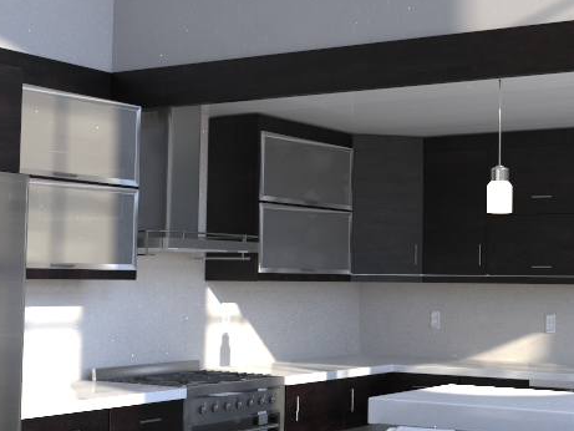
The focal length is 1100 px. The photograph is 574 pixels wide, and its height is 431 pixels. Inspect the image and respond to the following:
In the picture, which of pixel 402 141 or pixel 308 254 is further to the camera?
pixel 402 141

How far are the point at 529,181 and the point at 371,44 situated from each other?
6.79 feet

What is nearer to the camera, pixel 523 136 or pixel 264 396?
pixel 264 396

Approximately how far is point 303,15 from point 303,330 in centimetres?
255

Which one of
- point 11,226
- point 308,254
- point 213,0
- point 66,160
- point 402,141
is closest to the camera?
point 11,226

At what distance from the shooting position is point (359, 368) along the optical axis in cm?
622

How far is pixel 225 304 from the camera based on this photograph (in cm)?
635

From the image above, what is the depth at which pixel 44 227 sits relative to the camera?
4.85 m

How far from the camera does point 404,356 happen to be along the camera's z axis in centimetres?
713

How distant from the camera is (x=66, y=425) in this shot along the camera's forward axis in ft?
14.8

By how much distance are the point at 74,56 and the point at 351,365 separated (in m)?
2.33

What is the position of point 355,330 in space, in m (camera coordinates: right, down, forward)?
(0.46, 0.77, 7.41)

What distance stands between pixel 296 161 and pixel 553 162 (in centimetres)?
149

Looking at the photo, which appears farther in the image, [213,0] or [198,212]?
[198,212]

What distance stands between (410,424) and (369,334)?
354cm

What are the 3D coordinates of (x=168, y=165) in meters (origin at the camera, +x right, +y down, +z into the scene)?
(-0.58, -0.25, 5.57)

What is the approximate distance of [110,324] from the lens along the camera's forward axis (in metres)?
5.64

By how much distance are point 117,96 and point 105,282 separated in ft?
3.01

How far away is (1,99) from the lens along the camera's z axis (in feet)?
14.3

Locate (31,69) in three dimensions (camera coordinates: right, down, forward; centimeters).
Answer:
(-115, -67, 523)

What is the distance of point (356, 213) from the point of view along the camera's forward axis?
266 inches

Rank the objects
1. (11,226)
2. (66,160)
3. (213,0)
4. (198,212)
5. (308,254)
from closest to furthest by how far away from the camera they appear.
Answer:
(11,226), (66,160), (213,0), (198,212), (308,254)

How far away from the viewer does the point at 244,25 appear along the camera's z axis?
5.17 metres
